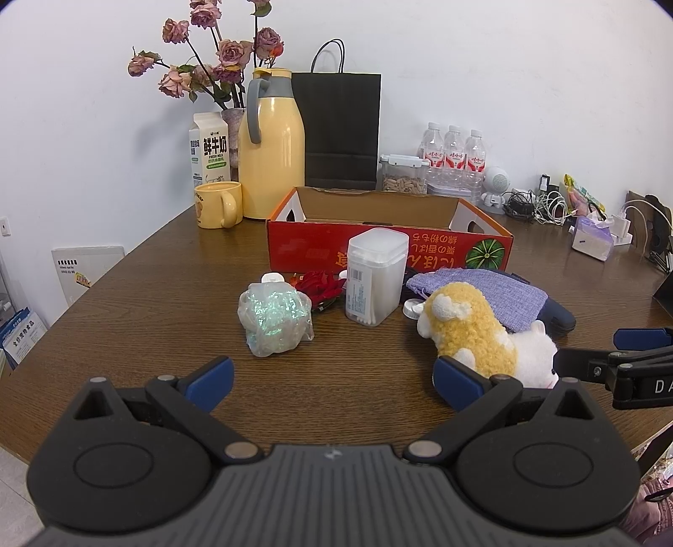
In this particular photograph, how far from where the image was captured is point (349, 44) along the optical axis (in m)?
0.66

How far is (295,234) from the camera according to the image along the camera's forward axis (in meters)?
0.36

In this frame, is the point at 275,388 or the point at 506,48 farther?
the point at 506,48

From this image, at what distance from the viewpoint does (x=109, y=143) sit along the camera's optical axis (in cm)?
74.3

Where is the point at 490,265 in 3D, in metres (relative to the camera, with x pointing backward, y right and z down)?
(-0.398, 0.216, -0.021)

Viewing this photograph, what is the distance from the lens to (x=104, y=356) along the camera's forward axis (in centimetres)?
24.9

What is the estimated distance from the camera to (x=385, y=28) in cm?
63.4

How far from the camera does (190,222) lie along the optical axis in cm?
61.1

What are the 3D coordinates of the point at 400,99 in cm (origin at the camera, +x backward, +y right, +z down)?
(-73.3, 17.8, -48.7)

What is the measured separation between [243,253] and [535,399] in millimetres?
450

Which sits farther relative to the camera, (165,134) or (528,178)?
(528,178)

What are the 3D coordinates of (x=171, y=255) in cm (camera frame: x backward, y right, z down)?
(-46.3, -26.5, -4.2)

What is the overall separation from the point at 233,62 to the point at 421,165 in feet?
1.58

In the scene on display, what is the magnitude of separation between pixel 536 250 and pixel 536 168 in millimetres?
448

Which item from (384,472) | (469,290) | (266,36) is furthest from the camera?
(266,36)

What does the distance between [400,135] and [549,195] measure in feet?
1.64

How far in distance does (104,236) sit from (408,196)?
3.290 feet

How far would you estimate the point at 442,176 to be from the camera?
77.9 centimetres

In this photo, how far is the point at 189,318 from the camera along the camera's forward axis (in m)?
0.32

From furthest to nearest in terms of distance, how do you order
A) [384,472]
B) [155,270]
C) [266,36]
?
1. [266,36]
2. [155,270]
3. [384,472]

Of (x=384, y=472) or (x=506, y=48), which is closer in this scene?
(x=384, y=472)

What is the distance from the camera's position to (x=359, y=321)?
317 millimetres

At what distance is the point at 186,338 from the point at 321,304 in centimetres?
14.4
